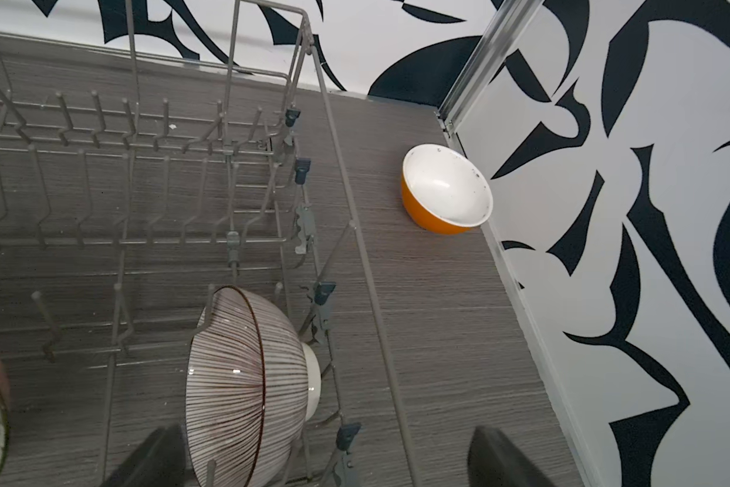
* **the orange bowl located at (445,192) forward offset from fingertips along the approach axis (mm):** 407
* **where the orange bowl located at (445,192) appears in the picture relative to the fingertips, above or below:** above
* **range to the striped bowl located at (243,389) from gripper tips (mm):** 166
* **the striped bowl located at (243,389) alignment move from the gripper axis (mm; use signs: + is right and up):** [-58, -108]
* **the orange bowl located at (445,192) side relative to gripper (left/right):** right
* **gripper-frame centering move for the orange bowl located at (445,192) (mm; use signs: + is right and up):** [137, -107]
